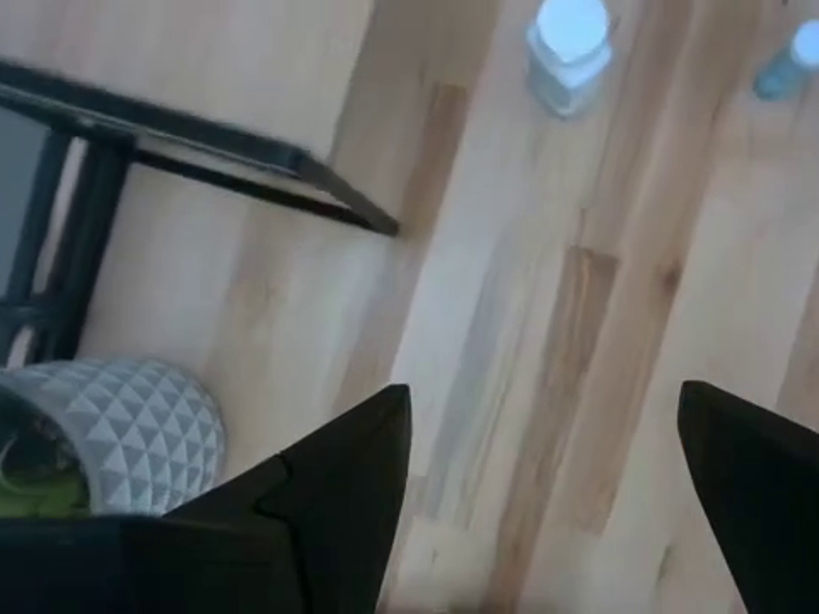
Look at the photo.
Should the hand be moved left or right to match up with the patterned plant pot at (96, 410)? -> left
